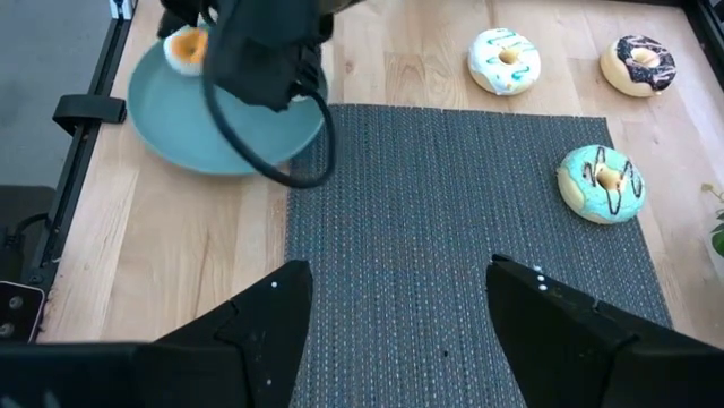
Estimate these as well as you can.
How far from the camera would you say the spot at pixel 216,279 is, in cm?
About 30.2 centimetres.
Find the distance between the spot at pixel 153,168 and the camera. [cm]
The camera is 33.2 centimetres from the spot at pixel 153,168.
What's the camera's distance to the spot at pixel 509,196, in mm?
367 millimetres, roughly.
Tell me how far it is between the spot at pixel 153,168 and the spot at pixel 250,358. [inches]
I get 12.9 inches.
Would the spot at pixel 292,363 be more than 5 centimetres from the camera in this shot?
Yes
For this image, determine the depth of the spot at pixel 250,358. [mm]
It's roughly 61 millimetres from the lens.
